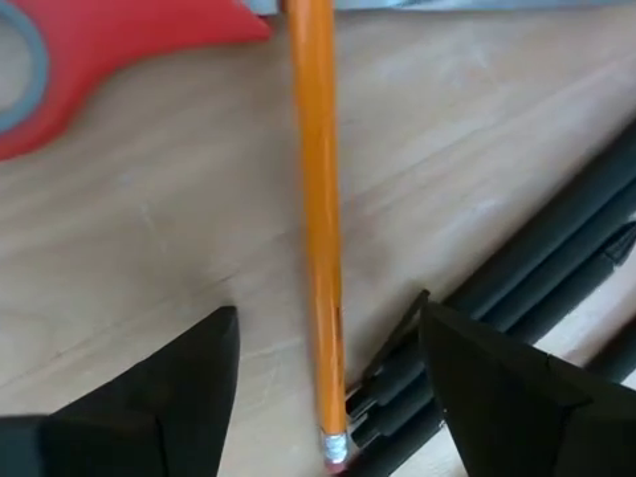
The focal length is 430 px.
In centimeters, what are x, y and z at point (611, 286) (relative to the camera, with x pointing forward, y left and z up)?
(14.0, -9.1, -1.5)

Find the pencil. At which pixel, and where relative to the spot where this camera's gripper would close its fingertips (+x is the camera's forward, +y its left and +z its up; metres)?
(318, 225), offset (-0.015, 0.002, 0.023)

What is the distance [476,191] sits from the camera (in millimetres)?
109

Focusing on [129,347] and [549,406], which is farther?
[129,347]

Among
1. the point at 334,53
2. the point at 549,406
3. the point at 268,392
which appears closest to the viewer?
the point at 549,406

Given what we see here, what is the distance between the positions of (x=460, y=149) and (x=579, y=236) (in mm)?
43

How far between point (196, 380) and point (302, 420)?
0.065m

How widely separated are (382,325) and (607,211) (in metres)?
0.065

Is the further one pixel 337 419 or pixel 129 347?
pixel 337 419

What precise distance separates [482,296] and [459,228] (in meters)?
0.019

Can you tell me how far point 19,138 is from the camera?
0.231 ft

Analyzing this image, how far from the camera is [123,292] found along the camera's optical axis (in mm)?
92

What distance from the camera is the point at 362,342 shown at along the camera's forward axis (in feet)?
0.391

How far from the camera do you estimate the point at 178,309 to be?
0.322 feet

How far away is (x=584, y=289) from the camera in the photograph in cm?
12.5

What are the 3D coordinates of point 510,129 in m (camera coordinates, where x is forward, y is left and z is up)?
(0.104, -0.045, 0.026)

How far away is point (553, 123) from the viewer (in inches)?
4.21

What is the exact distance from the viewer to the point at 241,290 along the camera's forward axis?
0.101 m
